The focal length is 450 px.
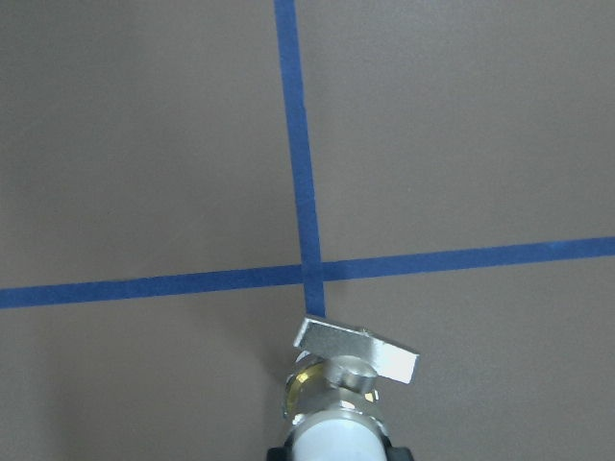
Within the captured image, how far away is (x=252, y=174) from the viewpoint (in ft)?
0.736

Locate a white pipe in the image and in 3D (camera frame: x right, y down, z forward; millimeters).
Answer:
(337,439), at (10, 68, 146)

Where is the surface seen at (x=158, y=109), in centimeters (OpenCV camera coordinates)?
(-7.4, -6.1, 22.1)

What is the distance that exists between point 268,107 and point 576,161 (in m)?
0.159

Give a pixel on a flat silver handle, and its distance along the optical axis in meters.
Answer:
(357, 349), 0.179 meters

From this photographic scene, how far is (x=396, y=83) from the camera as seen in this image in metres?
0.222

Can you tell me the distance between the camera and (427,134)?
225mm

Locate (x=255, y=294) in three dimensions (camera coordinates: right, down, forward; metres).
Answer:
(-0.027, 0.032, 0.229)

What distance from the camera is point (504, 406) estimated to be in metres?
0.236

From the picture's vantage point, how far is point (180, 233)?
0.741ft

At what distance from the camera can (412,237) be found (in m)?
0.228

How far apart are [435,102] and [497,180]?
0.166 ft

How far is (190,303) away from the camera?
22.9cm

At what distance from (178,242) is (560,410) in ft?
0.723

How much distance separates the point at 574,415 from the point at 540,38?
0.647 feet

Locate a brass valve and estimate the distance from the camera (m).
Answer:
[321,385], 0.176 m

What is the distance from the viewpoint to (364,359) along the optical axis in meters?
0.179
